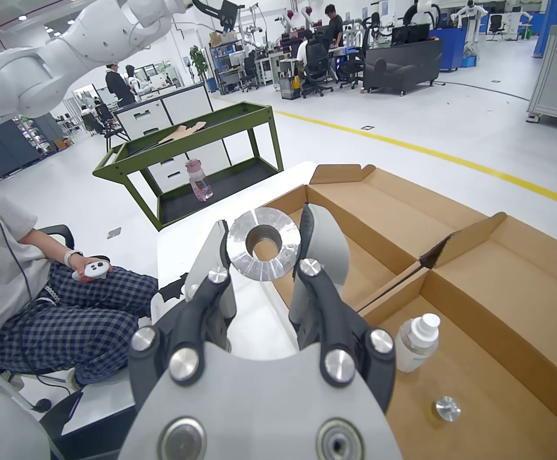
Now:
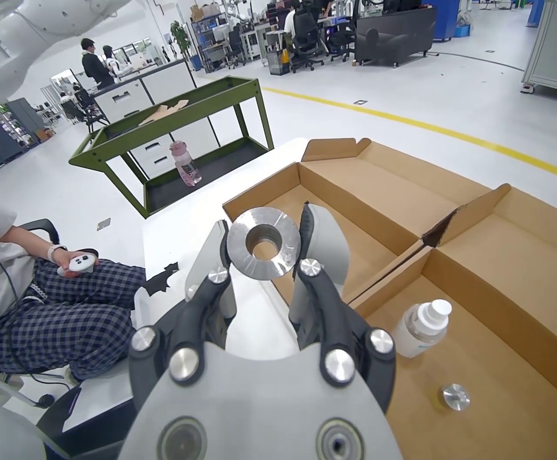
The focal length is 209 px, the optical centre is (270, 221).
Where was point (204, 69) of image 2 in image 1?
[219, 91]
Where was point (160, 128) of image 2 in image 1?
[178, 147]
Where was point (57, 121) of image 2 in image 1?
[75, 132]
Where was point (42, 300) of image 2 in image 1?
[54, 302]
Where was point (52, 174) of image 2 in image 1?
[68, 182]
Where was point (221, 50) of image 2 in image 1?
[236, 74]
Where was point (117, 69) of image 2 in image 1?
[138, 87]
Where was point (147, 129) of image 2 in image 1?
[167, 148]
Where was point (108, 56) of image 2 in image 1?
[130, 75]
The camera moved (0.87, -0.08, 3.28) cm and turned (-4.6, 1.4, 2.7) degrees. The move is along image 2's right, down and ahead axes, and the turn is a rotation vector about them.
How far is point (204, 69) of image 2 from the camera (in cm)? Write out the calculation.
Match in image 1: (219, 91)
Lens distortion: too large to triangulate
Depth ≈ 503.3 cm
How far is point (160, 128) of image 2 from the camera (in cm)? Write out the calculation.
Match in image 1: (178, 147)
Lens distortion: small
Corrected for the turn = (178, 147) rotated by (4.6, -1.4, -2.7) degrees = (165, 131)
Shift in x = 165 - 160 = 5 px, too small to triangulate
Depth ≈ 71.0 cm
